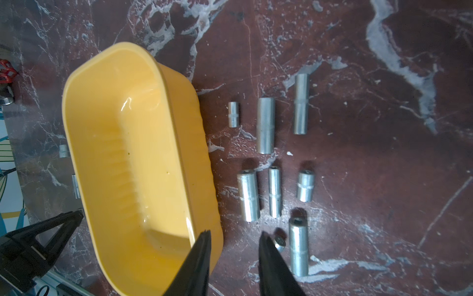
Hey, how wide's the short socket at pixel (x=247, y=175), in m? 0.018 m
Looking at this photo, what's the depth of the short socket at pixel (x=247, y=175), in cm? 16.4 cm
